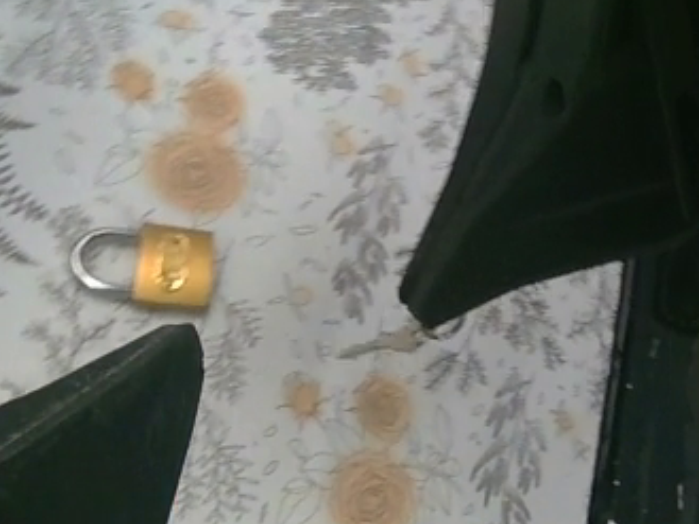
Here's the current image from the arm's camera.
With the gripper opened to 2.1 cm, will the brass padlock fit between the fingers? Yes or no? no
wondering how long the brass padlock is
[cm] approximately 5.9 cm
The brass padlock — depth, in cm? approximately 35.7 cm
